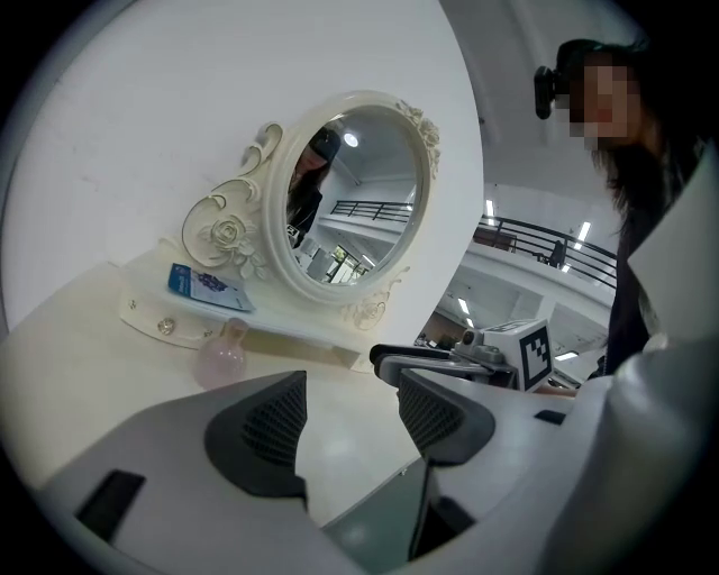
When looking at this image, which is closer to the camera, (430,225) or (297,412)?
(297,412)

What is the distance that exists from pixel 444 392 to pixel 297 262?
37.9 cm

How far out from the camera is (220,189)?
23.1 cm

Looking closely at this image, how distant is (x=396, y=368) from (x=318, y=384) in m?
0.29

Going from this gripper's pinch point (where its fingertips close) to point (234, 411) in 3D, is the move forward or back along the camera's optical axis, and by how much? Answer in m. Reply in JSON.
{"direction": "back", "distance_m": 0.067}

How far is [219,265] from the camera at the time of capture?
279mm

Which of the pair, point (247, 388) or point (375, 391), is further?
point (375, 391)

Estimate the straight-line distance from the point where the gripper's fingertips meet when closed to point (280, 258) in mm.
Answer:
318

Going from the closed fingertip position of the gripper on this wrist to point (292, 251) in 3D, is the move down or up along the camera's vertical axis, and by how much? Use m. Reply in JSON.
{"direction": "up", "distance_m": 0.137}

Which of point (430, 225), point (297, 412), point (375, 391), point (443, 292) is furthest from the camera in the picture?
point (443, 292)

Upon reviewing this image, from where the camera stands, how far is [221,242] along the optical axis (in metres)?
0.26

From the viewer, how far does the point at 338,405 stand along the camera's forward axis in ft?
1.02

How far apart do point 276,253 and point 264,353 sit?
0.717 ft

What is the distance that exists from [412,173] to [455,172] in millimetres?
292

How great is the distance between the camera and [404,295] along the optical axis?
0.72 meters

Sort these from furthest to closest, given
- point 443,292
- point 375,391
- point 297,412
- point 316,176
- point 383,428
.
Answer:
point 443,292
point 375,391
point 316,176
point 383,428
point 297,412

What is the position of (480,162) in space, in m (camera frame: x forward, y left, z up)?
(0.814, -0.790, 0.809)

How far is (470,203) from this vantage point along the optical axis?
864mm

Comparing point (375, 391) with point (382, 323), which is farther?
point (382, 323)

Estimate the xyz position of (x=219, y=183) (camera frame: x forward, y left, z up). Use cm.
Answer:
(22.6, 25.2, 18.6)

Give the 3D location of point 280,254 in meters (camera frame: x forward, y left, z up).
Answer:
(0.343, 0.170, 0.069)

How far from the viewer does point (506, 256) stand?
7.341 ft

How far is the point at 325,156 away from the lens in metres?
0.34

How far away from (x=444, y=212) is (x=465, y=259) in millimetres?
2580

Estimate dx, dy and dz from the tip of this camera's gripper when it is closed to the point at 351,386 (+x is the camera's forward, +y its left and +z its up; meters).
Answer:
(0.299, 0.029, -0.214)

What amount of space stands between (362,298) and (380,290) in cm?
8.5

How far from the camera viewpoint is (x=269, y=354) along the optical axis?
0.33 metres
